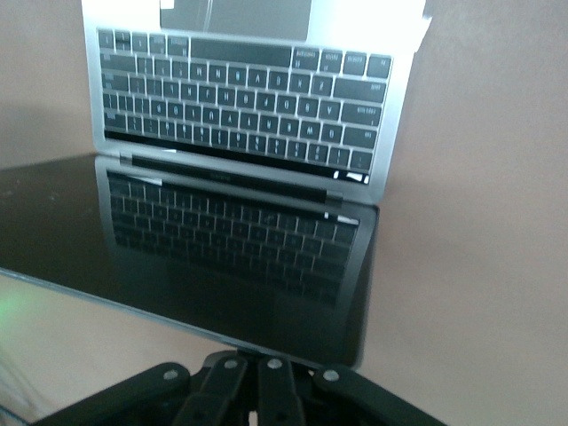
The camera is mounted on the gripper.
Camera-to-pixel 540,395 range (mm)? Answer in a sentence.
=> Pixel 540,395 lies at roughly 319 millimetres from the camera.
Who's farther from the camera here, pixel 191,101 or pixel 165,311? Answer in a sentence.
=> Checking pixel 191,101 against pixel 165,311, the farther from the camera turns out to be pixel 191,101.
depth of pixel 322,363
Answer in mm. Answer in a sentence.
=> The depth of pixel 322,363 is 120 millimetres.
